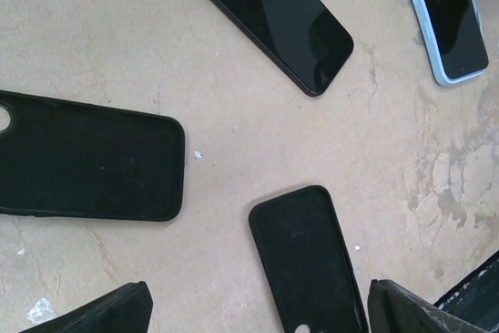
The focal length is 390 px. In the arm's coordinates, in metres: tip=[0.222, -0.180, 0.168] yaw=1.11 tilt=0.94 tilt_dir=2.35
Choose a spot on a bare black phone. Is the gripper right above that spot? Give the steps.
Bare black phone: at (285, 35)
Spot straight below the gripper: (182, 263)
Error right in the picture: about 0.078 m
Error up in the picture: about 0.186 m
Picture right, in the arm's axes = (cos(yaw), sin(yaw)) = (cos(1.11), sin(1.11)) = (0.445, 0.896)
Picture up, in the arm's axes = (-sin(yaw), cos(yaw)) = (-0.896, 0.445)
Move = error right * picture right + error up * picture up = 0.078 * (0.445, 0.896) + 0.186 * (-0.896, 0.445) = (-0.132, 0.153) m
Goal = tip + move = (0.222, -0.180) + (-0.132, 0.153) = (0.090, -0.027) m
Distance to move = sqrt((-0.132)^2 + 0.153^2) = 0.202 m
Lined up (within 0.02 m)? 0.202 >= 0.02, so no
